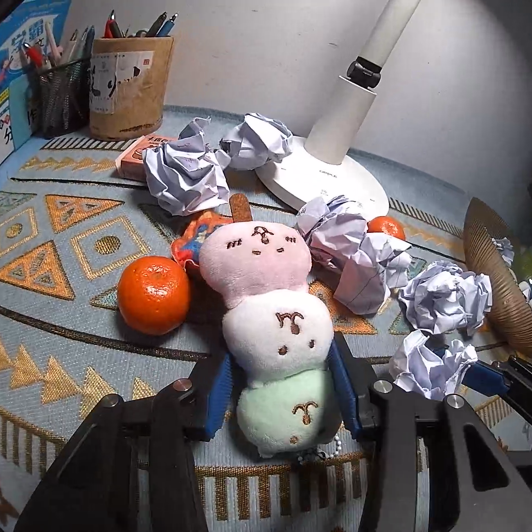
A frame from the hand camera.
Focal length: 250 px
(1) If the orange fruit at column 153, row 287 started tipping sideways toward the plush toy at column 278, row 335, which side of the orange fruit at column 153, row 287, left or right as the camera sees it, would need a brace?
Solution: Right.
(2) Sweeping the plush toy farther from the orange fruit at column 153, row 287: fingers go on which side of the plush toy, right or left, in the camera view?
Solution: Left.
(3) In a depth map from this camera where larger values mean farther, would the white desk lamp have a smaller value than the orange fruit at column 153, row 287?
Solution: No.
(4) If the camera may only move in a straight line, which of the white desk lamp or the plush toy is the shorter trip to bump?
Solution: The plush toy.
